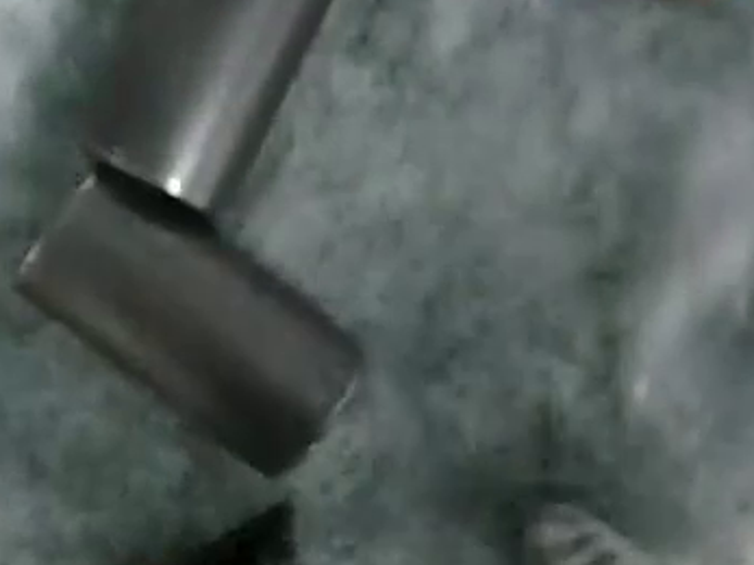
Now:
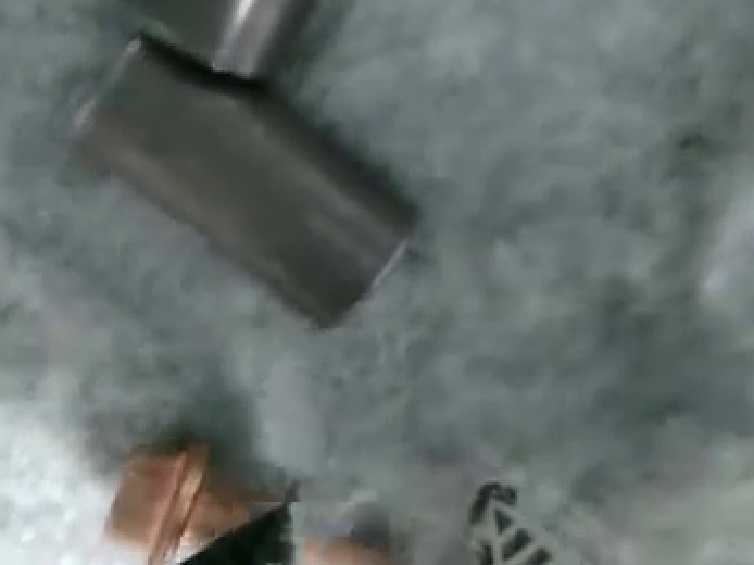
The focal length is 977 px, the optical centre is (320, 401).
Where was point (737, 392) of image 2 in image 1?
[670, 507]
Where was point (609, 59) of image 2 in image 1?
[521, 199]
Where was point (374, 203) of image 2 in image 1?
[326, 329]
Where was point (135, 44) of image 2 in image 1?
[89, 181]
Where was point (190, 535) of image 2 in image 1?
out of view
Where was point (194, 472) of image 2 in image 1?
out of view
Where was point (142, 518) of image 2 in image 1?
out of view
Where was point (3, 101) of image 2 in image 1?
out of view
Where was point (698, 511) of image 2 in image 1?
out of view
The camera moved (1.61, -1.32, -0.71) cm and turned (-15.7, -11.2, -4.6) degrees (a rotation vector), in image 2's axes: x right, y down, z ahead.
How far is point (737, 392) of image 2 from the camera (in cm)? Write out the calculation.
Same point in image 1: (670, 507)
Lens distortion: small
Corrected for the turn = (670, 507) rotated by (15.7, 11.2, 4.6) degrees = (908, 273)
Parallax in x = 908 - 737 = 171 px
Pixels from centre = 908 - 320 = 588 px
Depth = (focal length * move right - pixels from centre * move ahead) / parallax = (977 * 1.61 - 588 * (-0.71)) / 171 = (1572.97 - (-417.48)) / 171 = 1990.45 / 171 = 11.6 cm
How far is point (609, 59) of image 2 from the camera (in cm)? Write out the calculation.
Same point in image 1: (521, 199)
Lens distortion: small
Corrected for the turn = (521, 199) rotated by (15.7, 11.2, 4.6) degrees = (797, -102)
Parallax in x = 797 - 609 = 188 px
Pixels from centre = 797 - 320 = 477 px
Depth = (focal length * move right - pixels from centre * move ahead) / parallax = (977 * 1.61 - 477 * (-0.71)) / 188 = (1572.97 - (-338.67)) / 188 = 1911.64 / 188 = 10.2 cm
